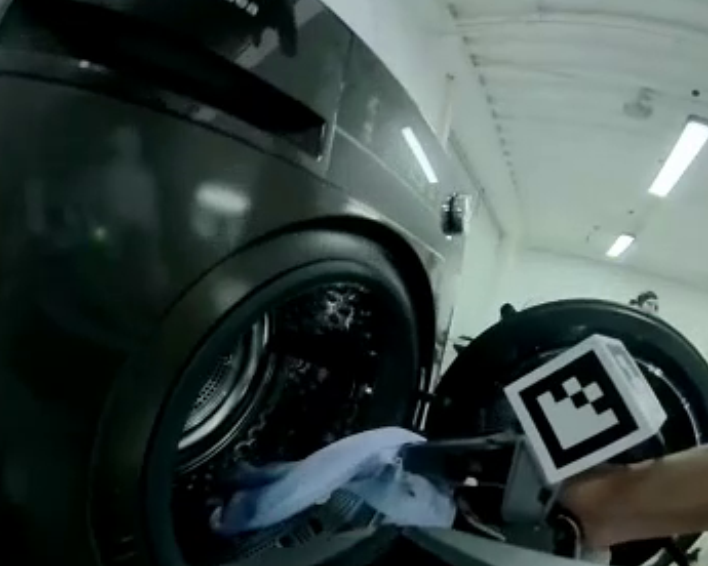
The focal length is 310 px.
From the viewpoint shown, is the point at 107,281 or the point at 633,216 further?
the point at 633,216

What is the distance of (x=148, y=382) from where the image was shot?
142mm

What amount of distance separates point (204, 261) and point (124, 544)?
0.564 feet

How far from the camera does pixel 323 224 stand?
0.236m

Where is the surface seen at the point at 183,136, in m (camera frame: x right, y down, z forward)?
(-0.082, -0.075, 0.145)

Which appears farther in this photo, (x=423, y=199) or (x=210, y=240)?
(x=423, y=199)

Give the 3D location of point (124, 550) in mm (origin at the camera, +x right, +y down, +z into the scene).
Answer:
(-145, 144, 118)

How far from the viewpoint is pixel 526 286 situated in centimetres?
544.4

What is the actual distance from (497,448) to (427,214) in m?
0.276

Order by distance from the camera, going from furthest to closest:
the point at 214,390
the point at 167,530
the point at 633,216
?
the point at 633,216, the point at 214,390, the point at 167,530

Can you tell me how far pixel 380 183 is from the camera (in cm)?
27.7

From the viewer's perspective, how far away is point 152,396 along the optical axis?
143 millimetres

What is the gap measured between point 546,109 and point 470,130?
2.283ft

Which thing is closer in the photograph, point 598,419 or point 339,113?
point 598,419

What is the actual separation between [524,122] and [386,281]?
3.204 metres

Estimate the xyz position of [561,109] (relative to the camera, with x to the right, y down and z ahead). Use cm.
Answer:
(167.6, -159.3, 229.5)

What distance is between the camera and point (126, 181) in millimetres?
127

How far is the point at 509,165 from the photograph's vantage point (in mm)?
3542

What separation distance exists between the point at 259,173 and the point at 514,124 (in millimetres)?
3362

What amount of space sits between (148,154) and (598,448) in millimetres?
273

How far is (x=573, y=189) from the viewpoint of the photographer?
3.484m

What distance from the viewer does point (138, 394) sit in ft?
0.448

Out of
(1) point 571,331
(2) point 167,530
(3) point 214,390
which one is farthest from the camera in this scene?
(3) point 214,390
